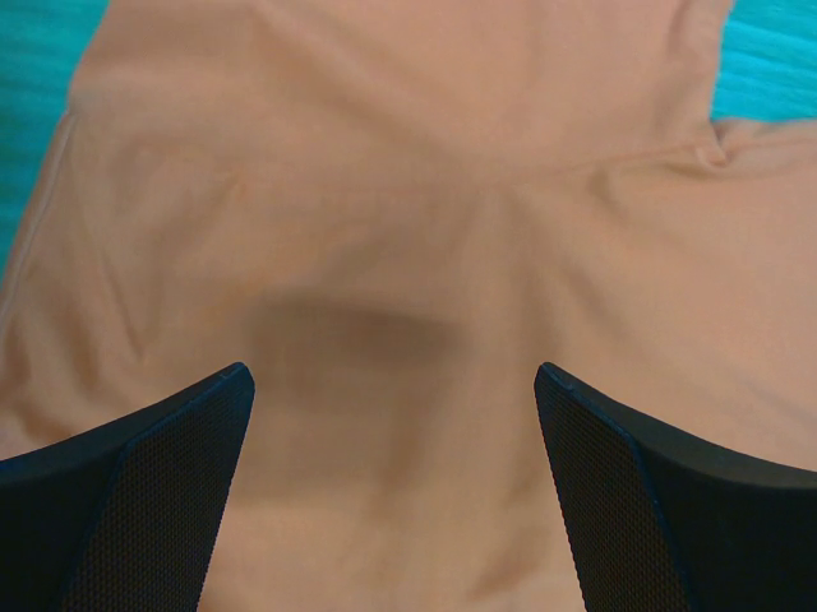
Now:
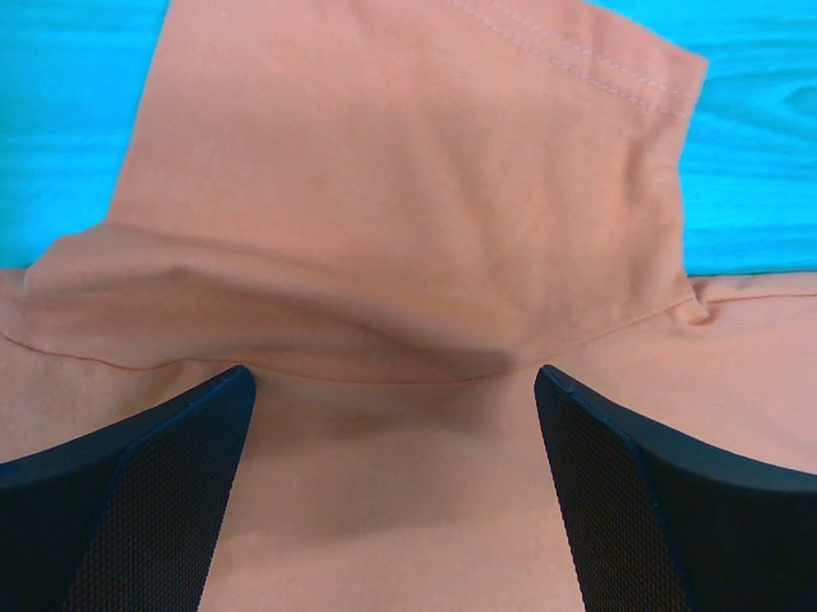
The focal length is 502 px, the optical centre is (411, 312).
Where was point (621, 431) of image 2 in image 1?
on the gripper
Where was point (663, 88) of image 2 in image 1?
out of view
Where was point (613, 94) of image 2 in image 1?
out of view
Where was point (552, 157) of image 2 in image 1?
out of view
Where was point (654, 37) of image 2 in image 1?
out of view
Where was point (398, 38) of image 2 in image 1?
out of view
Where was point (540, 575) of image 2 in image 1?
[591, 246]
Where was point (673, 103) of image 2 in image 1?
out of view
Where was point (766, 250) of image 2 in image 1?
out of view
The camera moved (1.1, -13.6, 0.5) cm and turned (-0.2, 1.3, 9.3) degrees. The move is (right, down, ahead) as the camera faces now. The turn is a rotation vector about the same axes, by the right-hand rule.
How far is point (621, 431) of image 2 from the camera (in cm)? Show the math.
Match in image 1: it moves with the camera, so can't triangulate
Depth ≈ 9.1 cm
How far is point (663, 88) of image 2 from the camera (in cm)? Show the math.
Match in image 1: out of view, so can't triangulate
Depth ≈ 16.5 cm
